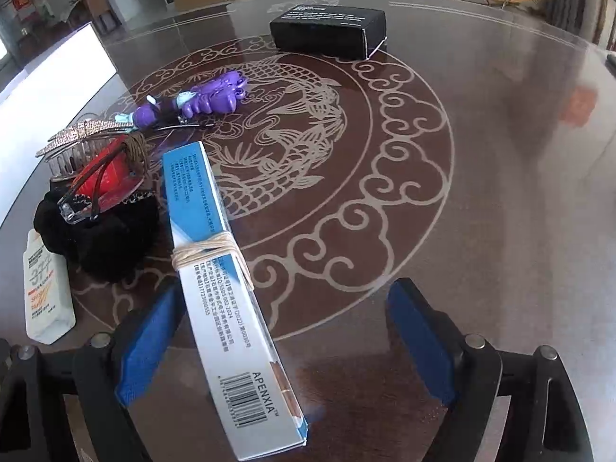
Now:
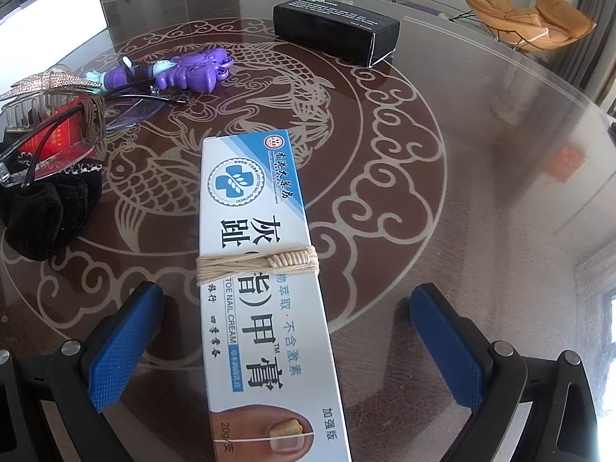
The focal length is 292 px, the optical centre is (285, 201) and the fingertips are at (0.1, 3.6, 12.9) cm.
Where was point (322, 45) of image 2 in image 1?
[320, 49]
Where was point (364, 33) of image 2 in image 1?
[354, 30]
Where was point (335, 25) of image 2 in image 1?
[328, 29]
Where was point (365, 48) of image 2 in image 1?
[358, 43]
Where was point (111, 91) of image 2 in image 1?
[142, 128]
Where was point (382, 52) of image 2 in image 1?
[375, 43]
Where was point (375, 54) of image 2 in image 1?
[369, 46]
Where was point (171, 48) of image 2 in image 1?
[185, 80]
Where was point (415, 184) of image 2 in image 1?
[427, 153]
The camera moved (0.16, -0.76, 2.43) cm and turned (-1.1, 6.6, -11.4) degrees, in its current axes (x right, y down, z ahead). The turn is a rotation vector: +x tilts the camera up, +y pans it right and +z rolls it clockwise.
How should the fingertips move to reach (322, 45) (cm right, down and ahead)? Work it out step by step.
In image 1: (320, 49)
Lens distortion: too large to triangulate
Estimated depth ≈ 22.3 cm
Right of the camera ≈ 3.2 cm
Down from the camera ≈ -13.4 cm
Offset = (right, down, depth) - fingertips = (3.2, -13.4, 22.3) - (0.1, 3.6, 12.9) = (3.1, -17.0, 9.4) cm
Between the fingers? no
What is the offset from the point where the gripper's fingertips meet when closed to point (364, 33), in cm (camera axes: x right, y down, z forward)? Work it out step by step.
In image 1: (354, 30)
Lens distortion: too large to triangulate
Estimated depth ≈ 19.0 cm
Right of the camera ≈ 6.0 cm
Down from the camera ≈ -12.8 cm
Offset = (right, down, depth) - fingertips = (6.0, -12.8, 19.0) - (0.1, 3.6, 12.9) = (5.9, -16.4, 6.1) cm
Between the fingers? no
